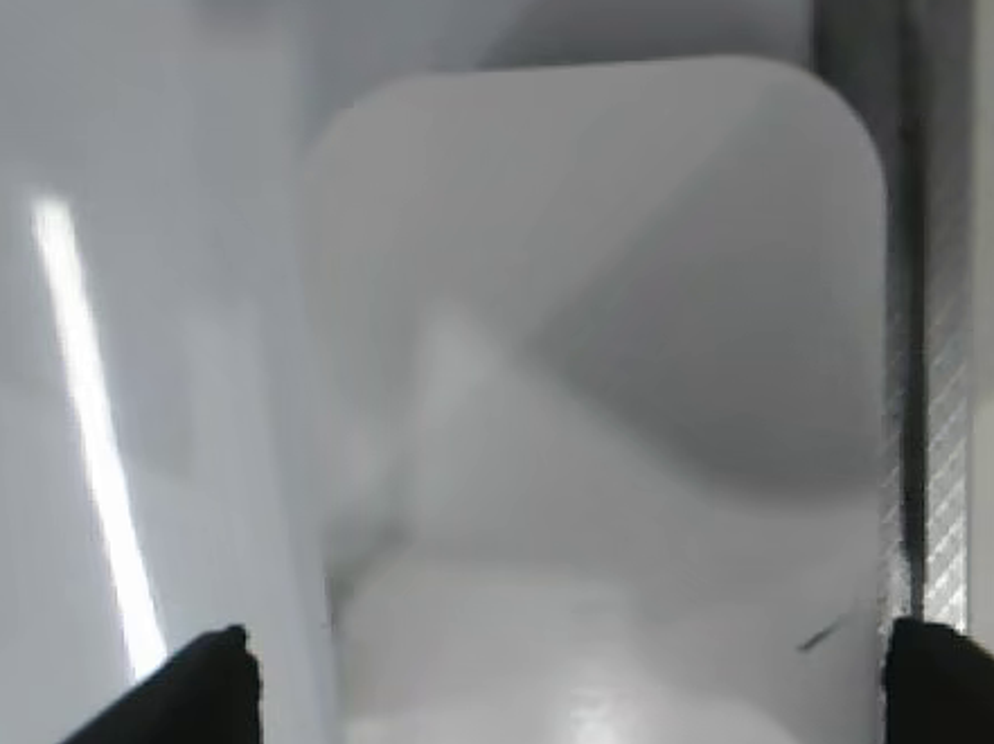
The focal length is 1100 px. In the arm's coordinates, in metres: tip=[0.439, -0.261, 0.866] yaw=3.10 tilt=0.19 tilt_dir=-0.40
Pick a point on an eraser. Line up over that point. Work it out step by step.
Eraser: at (593, 528)
Going straight down, the gripper lands at: (565, 693)
Gap right in the picture ≈ 0.002 m
Gap up in the picture ≈ 0.019 m
Picture right, in the arm's axes = (cos(yaw), sin(yaw)) = (cos(3.10), sin(3.10)) = (-0.999, 0.042)
Picture up, in the arm's axes = (-sin(yaw), cos(yaw)) = (-0.042, -0.999)
Move = gap right · picture right + gap up · picture up = 0.002 · (-0.999, 0.042) + 0.019 · (-0.042, -0.999) = (-0.003, -0.019) m
Target = tip + move = (0.439, -0.261) + (-0.003, -0.019) = (0.436, -0.280) m
Length of the move = √((-0.003)² + (-0.019)²) = 0.019 m
Lined up already (within 0.02 m)? 0.019 < 0.02, so yes
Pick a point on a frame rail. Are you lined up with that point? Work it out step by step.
Frame rail: at (923, 300)
Going straight down, the gripper lands at: (565, 693)
Gap right in the picture ≈ 0.040 m
Gap up in the picture ≈ 0.037 m
Picture right, in the arm's axes = (cos(yaw), sin(yaw)) = (cos(3.10), sin(3.10)) = (-0.999, 0.042)
Picture up, in the arm's axes = (-sin(yaw), cos(yaw)) = (-0.042, -0.999)
Move = gap right · picture right + gap up · picture up = 0.040 · (-0.999, 0.042) + 0.037 · (-0.042, -0.999) = (-0.042, -0.035) m
Target = tip + move = (0.439, -0.261) + (-0.042, -0.035) = (0.397, -0.296) m
Length of the move = √((-0.042)² + (-0.035)²) = 0.055 m
Lined up (within 0.02 m)? 0.055 ≥ 0.02, so no
